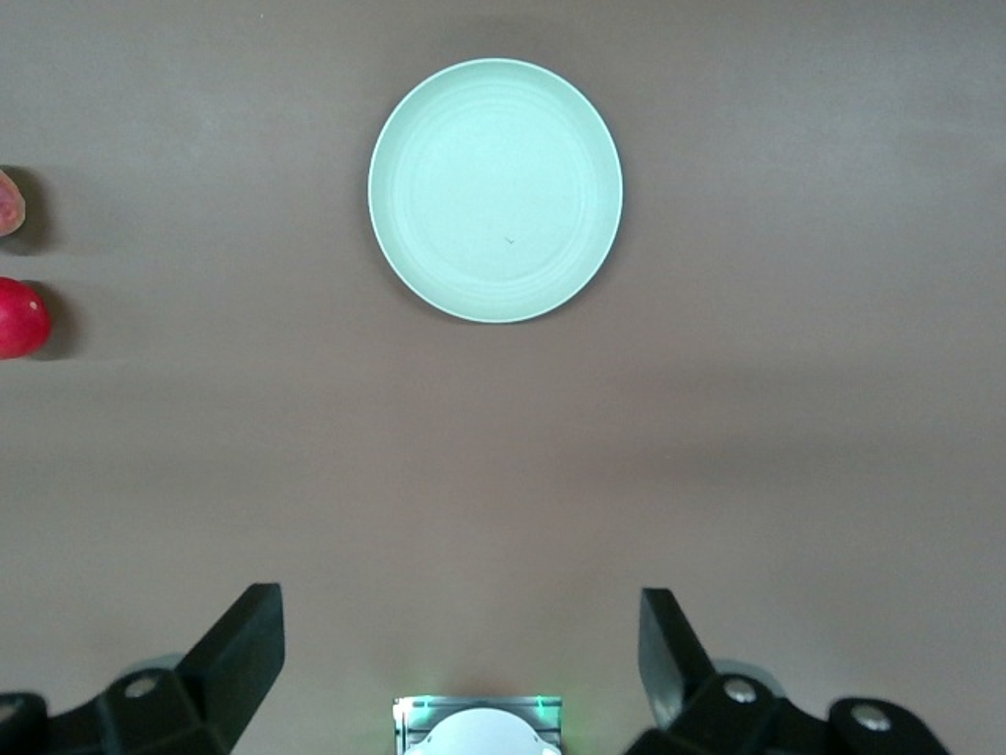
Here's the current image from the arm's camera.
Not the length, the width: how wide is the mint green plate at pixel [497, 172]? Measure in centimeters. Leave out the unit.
22.7
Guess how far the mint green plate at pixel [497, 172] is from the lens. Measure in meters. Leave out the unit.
0.556
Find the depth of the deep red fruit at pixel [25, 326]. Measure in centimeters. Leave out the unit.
54.0
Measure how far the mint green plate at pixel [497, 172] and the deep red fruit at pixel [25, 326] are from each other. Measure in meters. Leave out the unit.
0.446
